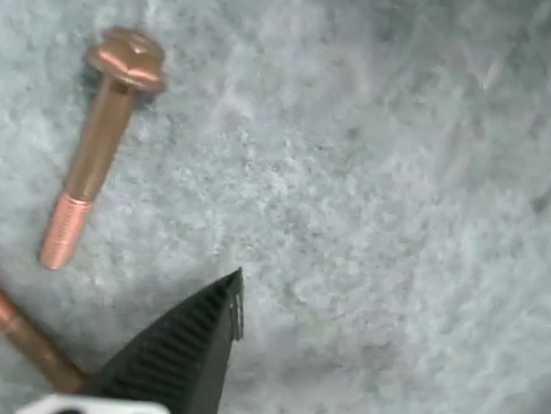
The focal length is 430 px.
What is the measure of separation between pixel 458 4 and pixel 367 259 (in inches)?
3.09

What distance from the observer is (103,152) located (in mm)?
115

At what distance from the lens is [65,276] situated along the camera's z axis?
134 millimetres

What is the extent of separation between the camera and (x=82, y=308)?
0.460 feet

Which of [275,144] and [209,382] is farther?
[275,144]

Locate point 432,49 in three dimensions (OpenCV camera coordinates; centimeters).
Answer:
(4.2, -4.2, 11.6)

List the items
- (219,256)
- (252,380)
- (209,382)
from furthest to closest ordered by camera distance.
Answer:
(252,380), (219,256), (209,382)

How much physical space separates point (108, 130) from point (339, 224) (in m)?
0.073

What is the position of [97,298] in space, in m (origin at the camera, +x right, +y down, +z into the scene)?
(-0.058, 0.030, 0.139)

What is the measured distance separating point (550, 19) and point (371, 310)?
10.3 cm

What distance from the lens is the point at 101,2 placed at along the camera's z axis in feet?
0.336

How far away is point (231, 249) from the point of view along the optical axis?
0.446 feet

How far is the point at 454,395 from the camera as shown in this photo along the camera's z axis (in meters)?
0.177

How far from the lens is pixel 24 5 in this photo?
101 millimetres

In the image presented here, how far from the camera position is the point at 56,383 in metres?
0.142

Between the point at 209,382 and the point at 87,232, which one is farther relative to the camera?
the point at 87,232

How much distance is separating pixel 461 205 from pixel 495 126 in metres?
0.026

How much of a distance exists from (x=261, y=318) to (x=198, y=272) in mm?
28

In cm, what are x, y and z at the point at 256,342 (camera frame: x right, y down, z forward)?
(-0.7, 4.8, 15.3)

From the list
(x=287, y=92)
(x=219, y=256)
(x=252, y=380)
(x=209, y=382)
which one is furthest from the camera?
(x=252, y=380)

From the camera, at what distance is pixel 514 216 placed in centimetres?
14.2
